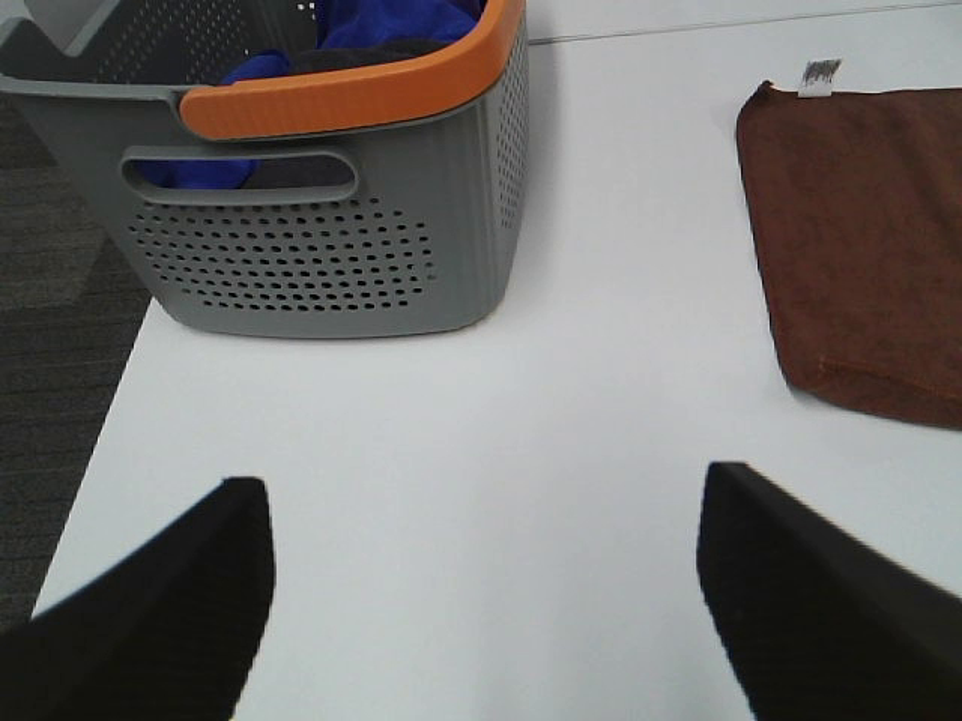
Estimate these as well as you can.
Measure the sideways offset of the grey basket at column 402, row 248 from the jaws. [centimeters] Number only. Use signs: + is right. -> -3.7
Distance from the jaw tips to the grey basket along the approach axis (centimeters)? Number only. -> 29.2
